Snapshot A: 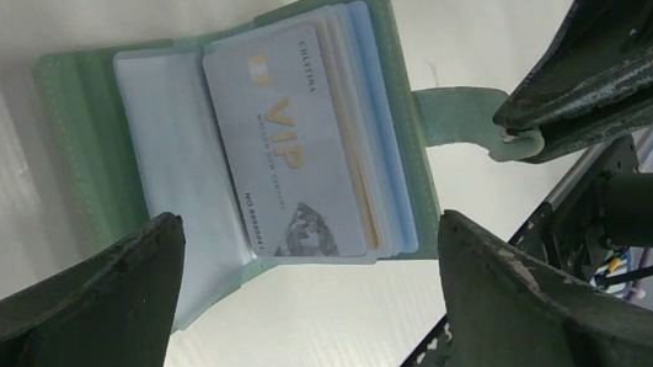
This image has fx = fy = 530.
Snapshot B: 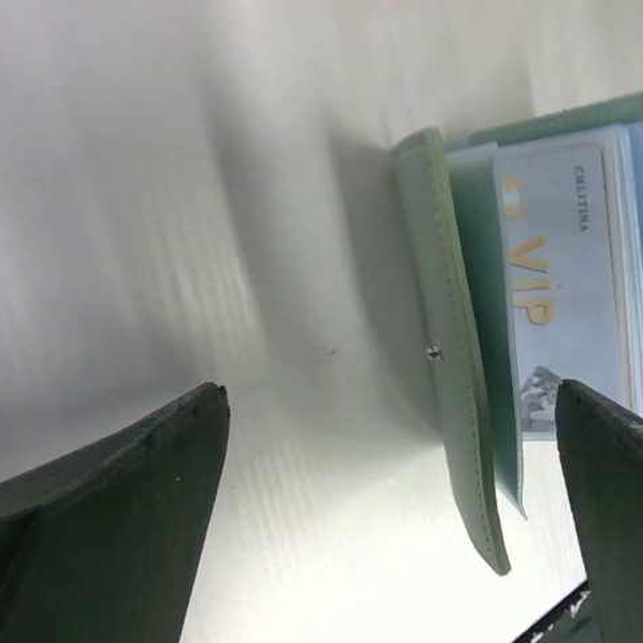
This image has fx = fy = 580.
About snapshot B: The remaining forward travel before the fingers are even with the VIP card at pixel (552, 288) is 35 mm.
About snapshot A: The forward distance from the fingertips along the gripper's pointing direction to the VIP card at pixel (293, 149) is 47 mm.
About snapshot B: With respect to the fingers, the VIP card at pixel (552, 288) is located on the right.
